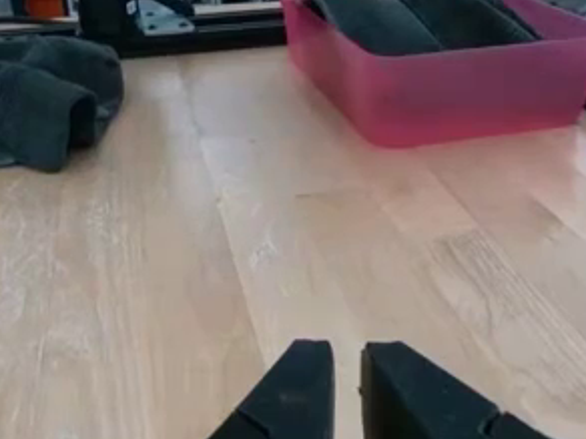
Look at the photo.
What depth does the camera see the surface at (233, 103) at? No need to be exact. 54 centimeters
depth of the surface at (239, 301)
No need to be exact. 32 centimeters
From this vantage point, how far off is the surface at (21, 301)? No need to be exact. 32 centimeters
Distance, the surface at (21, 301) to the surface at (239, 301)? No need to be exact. 11 centimeters
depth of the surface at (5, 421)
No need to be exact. 25 centimeters
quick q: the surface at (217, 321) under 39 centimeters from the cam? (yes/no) Yes
